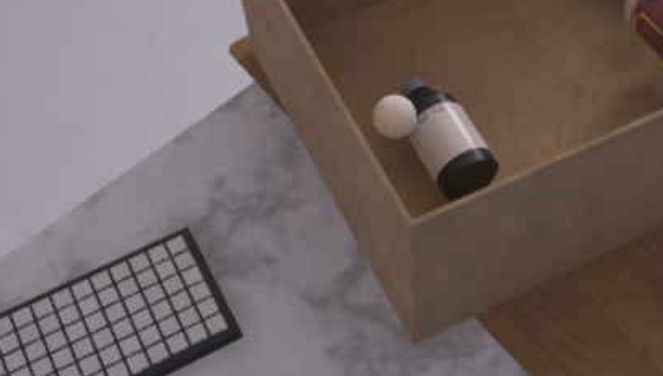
Q: Distance of the bottle at (447, 142) from the lens? [cm] Roughly is fine.
A: 96
Q: What's the distance from my viewpoint to the ball at (394, 116)? [cm] Roughly is fine.
A: 96
Q: Guess how far the spot at pixel (602, 12) is from the lens. [cm] Roughly is fine.
A: 111
Q: Please identify which of the spot at pixel (17, 34) and the spot at pixel (413, 212) is nearest the camera.
A: spot at pixel (413, 212)
Q: Compute the depth of the spot at pixel (515, 43) in camera coordinates. [cm] Roughly is fine.
A: 110
Q: distance from camera to the spot at pixel (420, 126)? [cm] Roughly is fine.
A: 98
Q: Where along the depth axis is the spot at pixel (454, 116), counting from the camera? [cm] Roughly is fine.
A: 98
Q: Can you tell how far the spot at pixel (151, 257) is from the camera? [cm] Roughly is fine.
A: 98
